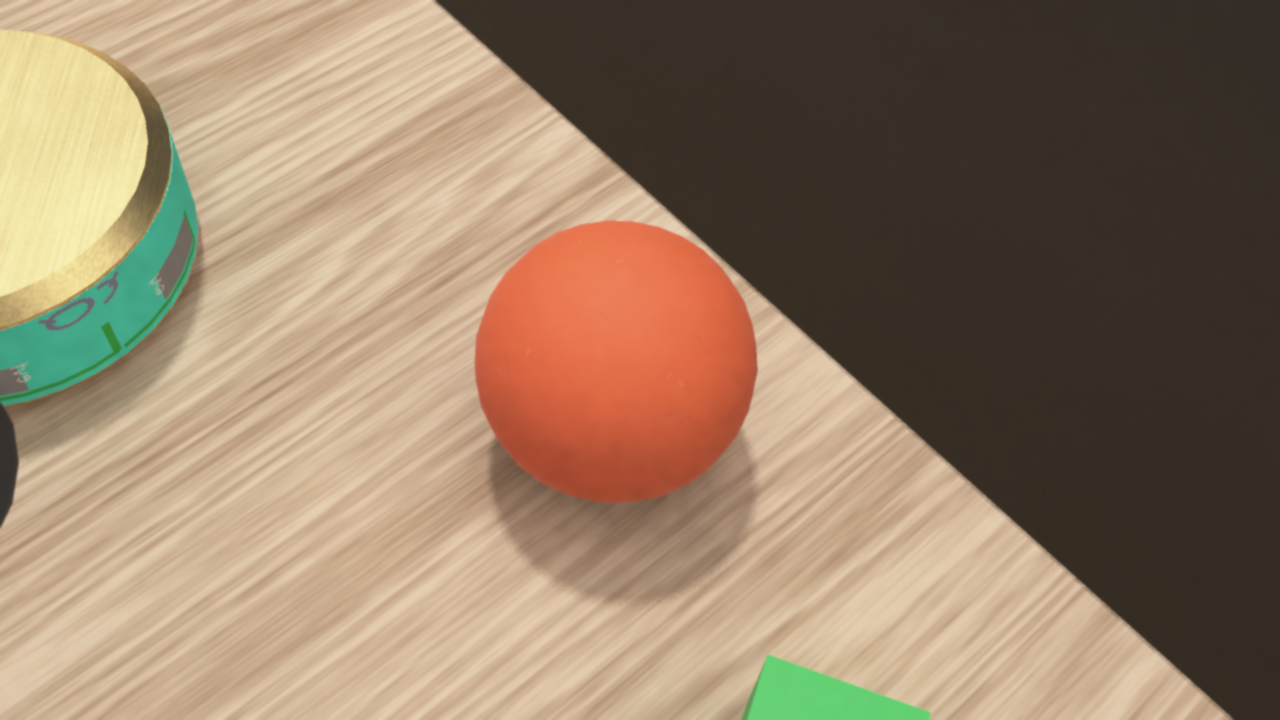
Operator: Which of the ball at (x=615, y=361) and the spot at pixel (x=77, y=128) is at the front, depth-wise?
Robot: ball at (x=615, y=361)
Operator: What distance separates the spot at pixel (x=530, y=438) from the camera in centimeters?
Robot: 24.6
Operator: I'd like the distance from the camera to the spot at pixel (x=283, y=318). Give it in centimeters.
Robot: 29.8
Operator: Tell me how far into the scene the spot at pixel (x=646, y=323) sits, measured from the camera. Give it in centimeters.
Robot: 23.7
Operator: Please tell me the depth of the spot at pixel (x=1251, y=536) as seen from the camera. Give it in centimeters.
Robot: 41.5
